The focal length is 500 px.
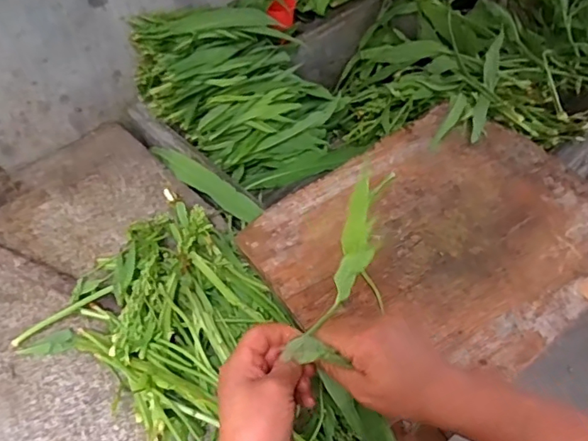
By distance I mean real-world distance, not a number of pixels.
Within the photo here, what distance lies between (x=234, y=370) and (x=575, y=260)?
0.522m

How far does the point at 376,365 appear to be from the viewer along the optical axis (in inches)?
13.11

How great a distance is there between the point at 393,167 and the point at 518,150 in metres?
0.202

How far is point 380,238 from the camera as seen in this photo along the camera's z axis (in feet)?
2.243

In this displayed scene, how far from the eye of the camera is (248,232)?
68.8 cm

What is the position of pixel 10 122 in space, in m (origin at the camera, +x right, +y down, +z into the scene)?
(-0.416, -0.141, 0.777)

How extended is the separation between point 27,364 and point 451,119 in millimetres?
701

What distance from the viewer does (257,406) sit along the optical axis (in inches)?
12.46

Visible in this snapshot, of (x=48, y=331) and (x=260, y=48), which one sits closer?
(x=48, y=331)

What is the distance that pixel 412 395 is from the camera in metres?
0.324

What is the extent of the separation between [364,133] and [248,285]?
19.21 inches

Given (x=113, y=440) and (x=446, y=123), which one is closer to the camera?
(x=113, y=440)

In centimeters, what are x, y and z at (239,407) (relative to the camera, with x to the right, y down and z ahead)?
(-3.5, 12.1, 31.6)

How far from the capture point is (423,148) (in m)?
0.782

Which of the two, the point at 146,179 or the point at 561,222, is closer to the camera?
the point at 561,222

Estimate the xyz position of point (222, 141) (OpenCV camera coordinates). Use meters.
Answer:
(-0.114, -0.126, 0.834)

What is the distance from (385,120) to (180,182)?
40.2 cm

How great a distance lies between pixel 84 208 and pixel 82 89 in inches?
7.69

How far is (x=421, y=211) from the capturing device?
70.1 centimetres

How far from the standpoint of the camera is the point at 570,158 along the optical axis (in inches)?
32.39

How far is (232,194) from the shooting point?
76.1cm

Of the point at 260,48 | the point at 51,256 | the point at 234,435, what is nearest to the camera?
the point at 234,435

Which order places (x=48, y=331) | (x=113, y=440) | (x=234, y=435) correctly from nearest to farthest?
(x=234, y=435) < (x=113, y=440) < (x=48, y=331)
